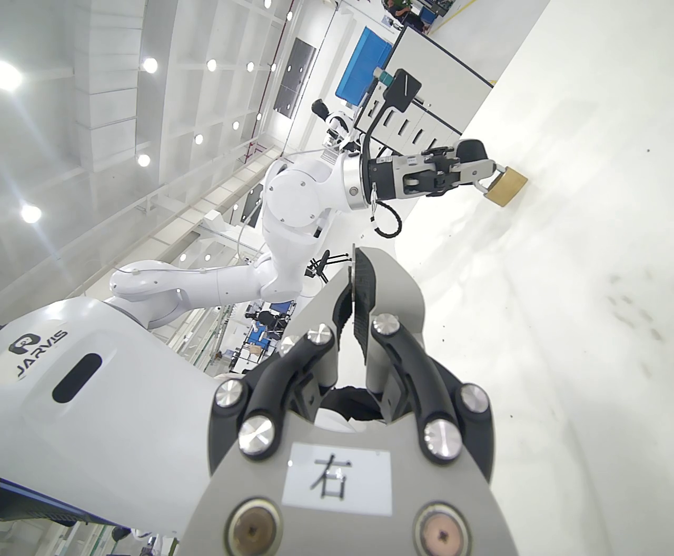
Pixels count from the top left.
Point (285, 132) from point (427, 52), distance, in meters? About 4.809 m.
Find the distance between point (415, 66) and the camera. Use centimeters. 161.0 cm from the camera.
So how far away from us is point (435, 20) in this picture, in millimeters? 4285 mm, roughly.
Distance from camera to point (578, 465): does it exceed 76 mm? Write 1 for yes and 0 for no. 1
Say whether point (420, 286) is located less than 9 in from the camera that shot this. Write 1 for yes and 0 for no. 0
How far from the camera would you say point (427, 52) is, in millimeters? It's about 1568 mm away.
